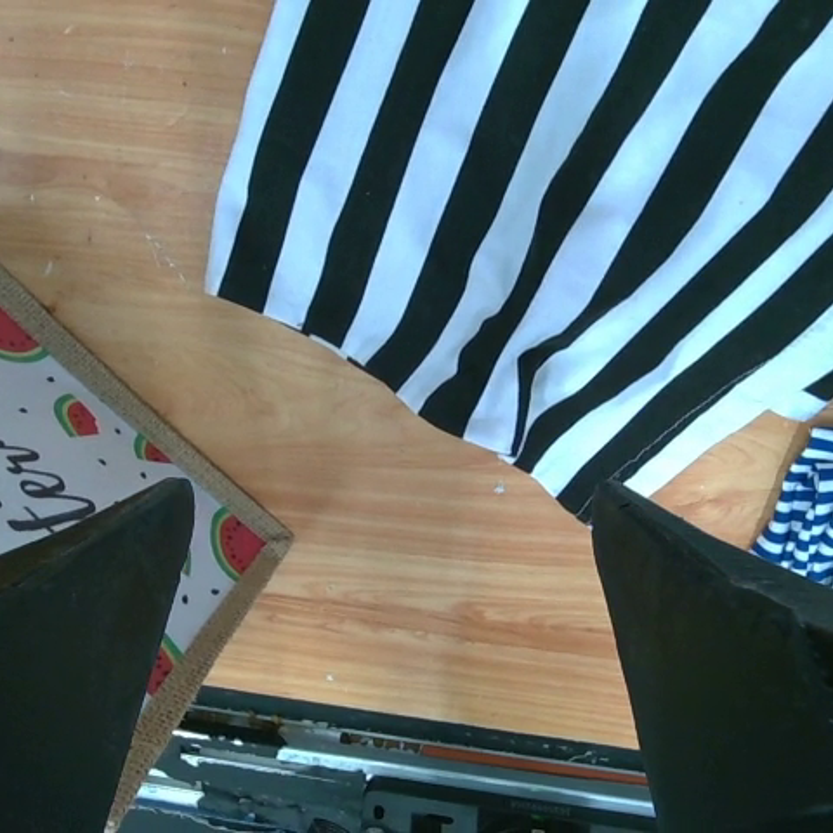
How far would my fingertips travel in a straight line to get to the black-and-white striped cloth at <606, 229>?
about 14.4cm
